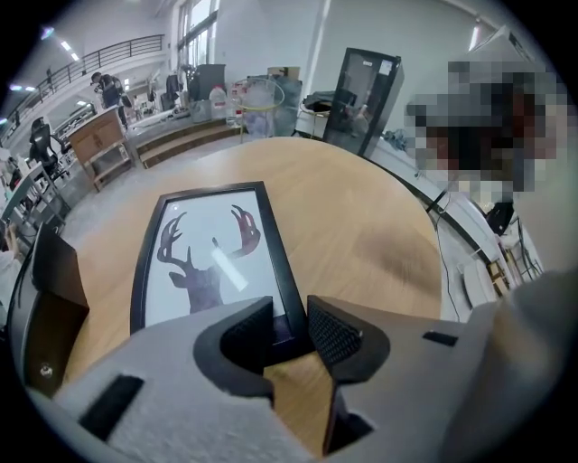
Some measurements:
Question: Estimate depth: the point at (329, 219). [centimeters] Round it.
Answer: 18

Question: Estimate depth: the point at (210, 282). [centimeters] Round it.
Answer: 11

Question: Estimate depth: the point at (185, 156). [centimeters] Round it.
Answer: 117

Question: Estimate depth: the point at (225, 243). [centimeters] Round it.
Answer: 13

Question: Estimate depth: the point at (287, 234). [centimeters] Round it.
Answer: 16

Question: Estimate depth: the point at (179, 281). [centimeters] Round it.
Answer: 10

